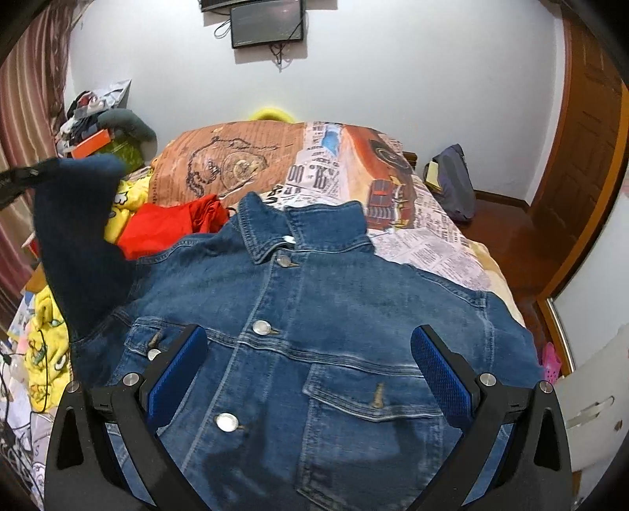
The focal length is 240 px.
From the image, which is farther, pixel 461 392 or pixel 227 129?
pixel 227 129

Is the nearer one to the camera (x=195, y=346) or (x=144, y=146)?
(x=195, y=346)

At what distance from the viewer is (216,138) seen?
616 millimetres

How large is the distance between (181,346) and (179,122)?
1.738m

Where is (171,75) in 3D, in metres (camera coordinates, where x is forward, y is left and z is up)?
(1.027, 0.869, 1.188)

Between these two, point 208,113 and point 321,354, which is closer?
point 321,354

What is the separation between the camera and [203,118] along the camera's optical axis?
1273 millimetres

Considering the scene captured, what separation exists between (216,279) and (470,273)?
36.5 cm

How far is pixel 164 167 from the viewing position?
0.539m

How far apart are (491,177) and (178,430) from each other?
2095 mm

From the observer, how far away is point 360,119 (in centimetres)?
125.6

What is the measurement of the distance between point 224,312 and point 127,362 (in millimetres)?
141

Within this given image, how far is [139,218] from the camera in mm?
455

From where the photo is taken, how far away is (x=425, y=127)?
1228 millimetres

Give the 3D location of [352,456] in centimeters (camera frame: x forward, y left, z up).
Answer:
(13.7, -3.5, -14.9)

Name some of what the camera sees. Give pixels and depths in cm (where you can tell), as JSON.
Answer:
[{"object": "red garment", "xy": [169, 224], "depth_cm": 43.3}, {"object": "bed", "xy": [432, 244], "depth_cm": 35.6}, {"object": "dark screen", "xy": [267, 23]}]

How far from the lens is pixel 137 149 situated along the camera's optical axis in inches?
51.78

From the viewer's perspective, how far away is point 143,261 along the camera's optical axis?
33.8cm
